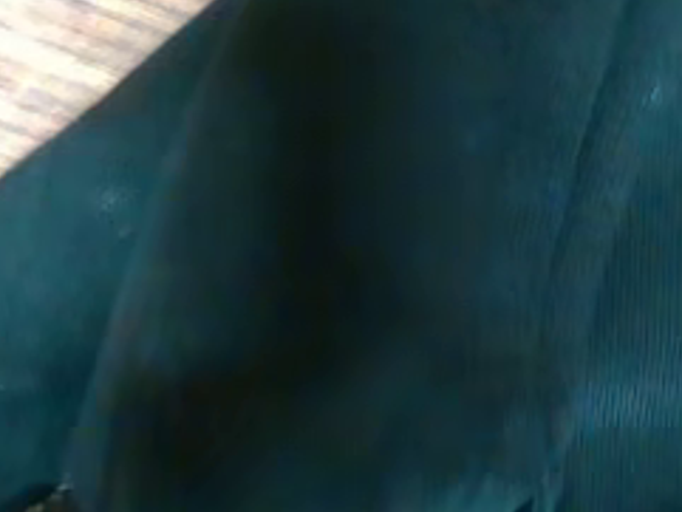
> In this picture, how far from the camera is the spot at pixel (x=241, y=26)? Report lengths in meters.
0.120 meters from the camera.
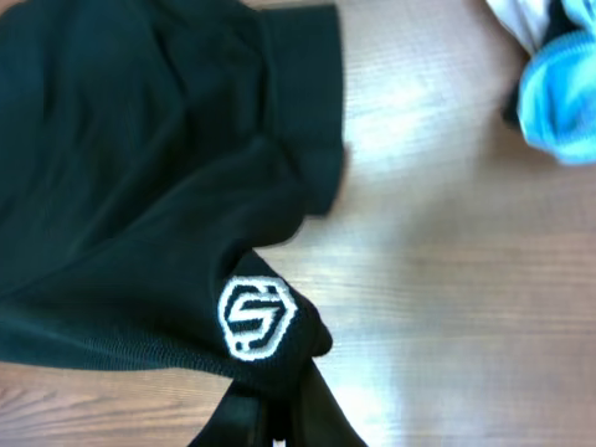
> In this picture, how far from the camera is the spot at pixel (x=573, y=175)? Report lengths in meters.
0.313 meters from the camera.
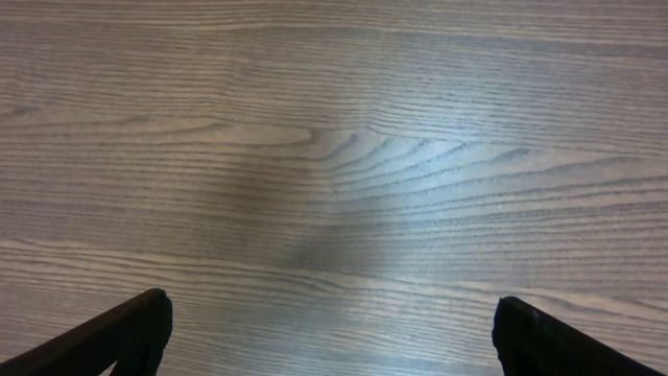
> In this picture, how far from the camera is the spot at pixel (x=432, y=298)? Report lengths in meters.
0.293 meters from the camera.
